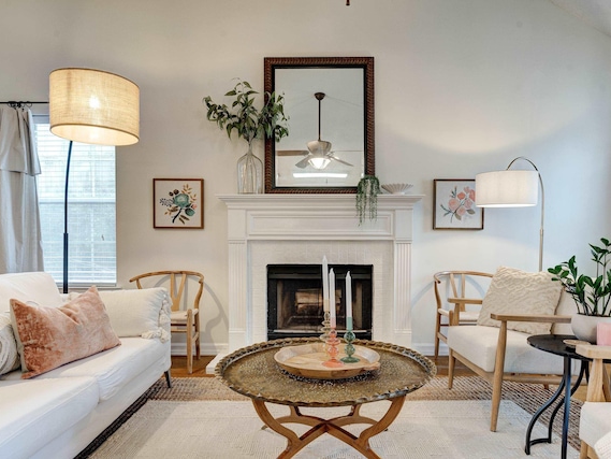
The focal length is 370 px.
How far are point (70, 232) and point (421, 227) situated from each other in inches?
130

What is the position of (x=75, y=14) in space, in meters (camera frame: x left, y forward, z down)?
(2.11, 3.53, -1.98)

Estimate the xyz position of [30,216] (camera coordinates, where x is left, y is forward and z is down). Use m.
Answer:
(2.42, 3.39, -0.11)

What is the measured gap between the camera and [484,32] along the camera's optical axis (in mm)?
3381

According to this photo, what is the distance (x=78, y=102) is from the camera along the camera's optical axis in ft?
6.84

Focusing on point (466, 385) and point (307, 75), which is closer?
point (466, 385)

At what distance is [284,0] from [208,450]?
3.57 metres

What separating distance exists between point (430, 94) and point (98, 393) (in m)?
3.34

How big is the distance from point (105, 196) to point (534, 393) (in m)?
3.88

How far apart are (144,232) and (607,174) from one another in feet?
14.1

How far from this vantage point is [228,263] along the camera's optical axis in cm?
350

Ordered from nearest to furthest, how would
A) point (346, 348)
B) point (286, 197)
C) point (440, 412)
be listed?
point (346, 348) → point (440, 412) → point (286, 197)

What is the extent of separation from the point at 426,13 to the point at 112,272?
3.78 metres

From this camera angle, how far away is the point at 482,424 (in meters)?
2.09

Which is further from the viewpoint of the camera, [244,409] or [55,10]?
[55,10]

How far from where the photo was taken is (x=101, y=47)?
3537 millimetres

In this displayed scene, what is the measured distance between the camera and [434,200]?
3402 millimetres

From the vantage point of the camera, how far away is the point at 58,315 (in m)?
1.85

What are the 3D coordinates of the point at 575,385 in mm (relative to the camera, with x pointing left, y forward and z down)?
(-1400, 1893, 808)

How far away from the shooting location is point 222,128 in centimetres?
349

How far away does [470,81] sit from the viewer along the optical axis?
340 centimetres

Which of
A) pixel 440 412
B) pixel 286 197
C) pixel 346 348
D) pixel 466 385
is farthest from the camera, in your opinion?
pixel 286 197
